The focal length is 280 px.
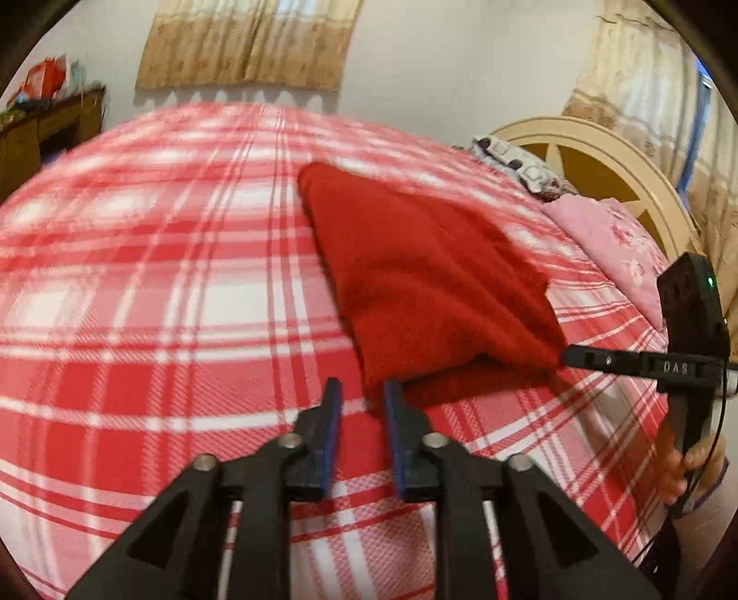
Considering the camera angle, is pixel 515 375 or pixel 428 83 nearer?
pixel 515 375

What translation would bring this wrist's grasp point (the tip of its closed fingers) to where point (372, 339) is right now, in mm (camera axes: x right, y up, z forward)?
(7, 22, 25)

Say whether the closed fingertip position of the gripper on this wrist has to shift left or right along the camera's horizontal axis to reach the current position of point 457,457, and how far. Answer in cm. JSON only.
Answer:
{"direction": "right", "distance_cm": 2.9}

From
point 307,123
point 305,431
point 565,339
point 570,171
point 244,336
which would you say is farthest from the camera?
point 570,171

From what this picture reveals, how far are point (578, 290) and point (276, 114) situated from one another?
0.994 m

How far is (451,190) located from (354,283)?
45.9 centimetres

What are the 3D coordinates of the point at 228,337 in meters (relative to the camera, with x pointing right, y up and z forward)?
(-0.078, -0.013, 0.154)

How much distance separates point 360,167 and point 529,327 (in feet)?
1.321

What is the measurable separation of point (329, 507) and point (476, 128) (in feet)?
7.400

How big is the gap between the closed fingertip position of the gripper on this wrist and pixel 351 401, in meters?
0.022

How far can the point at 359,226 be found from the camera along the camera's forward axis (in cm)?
19.5

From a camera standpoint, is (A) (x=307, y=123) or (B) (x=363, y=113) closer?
(A) (x=307, y=123)

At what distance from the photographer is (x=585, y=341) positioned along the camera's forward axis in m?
0.270

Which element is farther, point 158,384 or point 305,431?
point 158,384

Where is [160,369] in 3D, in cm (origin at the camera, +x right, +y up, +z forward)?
(-11.0, -3.0, 12.5)

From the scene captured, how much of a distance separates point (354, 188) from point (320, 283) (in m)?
0.095

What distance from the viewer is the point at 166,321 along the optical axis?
0.148 m

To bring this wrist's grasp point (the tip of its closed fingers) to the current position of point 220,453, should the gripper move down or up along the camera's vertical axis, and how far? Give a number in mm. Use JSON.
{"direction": "down", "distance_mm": 29}

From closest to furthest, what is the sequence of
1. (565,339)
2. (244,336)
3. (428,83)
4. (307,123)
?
1. (244,336)
2. (565,339)
3. (307,123)
4. (428,83)

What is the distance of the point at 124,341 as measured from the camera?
0.127 metres

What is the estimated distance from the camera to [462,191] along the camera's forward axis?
551 millimetres

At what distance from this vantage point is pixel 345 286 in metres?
0.175

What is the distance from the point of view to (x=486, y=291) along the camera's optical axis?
7.03 inches

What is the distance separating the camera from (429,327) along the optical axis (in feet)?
0.490

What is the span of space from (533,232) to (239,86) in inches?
80.78

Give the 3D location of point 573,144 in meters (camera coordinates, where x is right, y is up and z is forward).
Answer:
(1.091, 0.874, 0.933)

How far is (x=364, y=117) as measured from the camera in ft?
5.847
